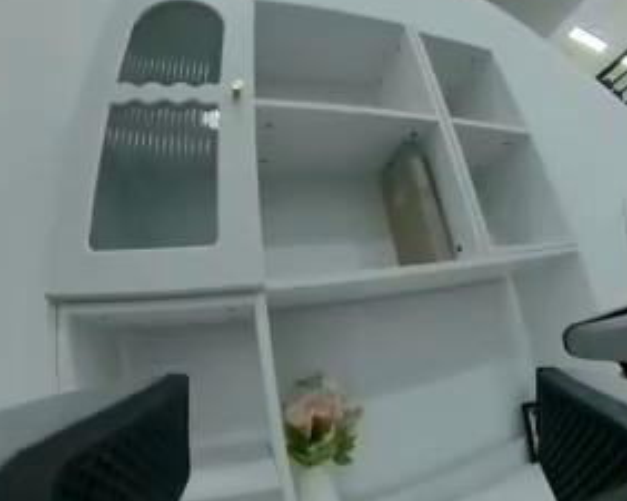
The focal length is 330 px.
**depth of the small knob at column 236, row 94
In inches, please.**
21.2in

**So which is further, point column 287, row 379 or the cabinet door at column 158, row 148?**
Point column 287, row 379

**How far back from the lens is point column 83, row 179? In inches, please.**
17.8in

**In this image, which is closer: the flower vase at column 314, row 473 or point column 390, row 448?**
The flower vase at column 314, row 473

